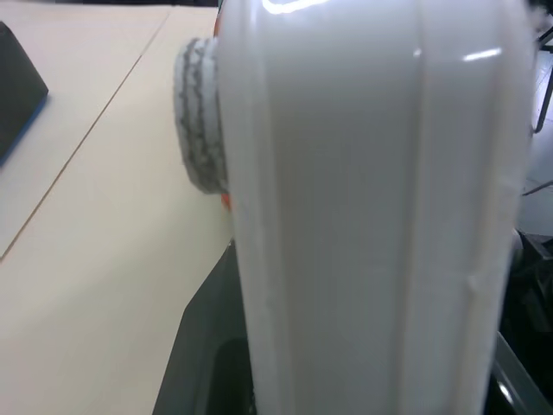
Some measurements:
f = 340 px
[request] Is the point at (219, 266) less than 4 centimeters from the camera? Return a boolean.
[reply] false
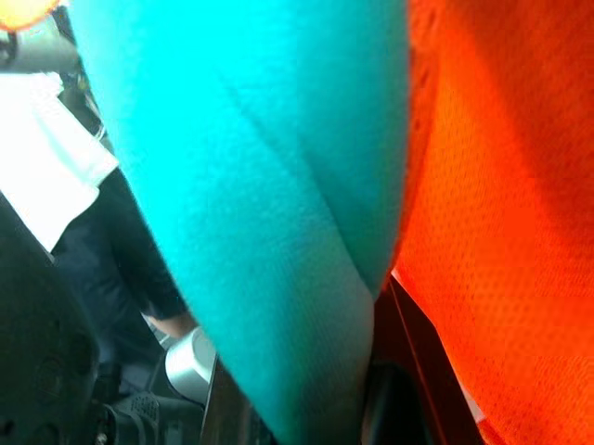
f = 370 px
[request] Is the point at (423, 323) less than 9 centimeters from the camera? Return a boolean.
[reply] true
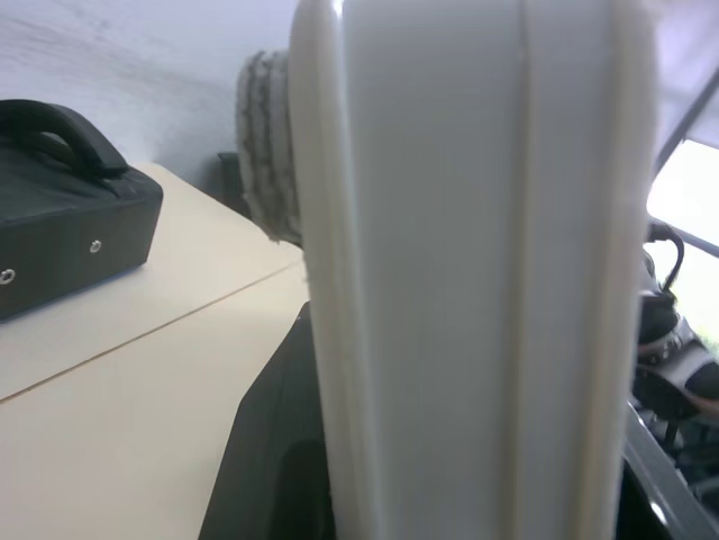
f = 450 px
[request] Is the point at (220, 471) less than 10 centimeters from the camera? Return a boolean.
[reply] true
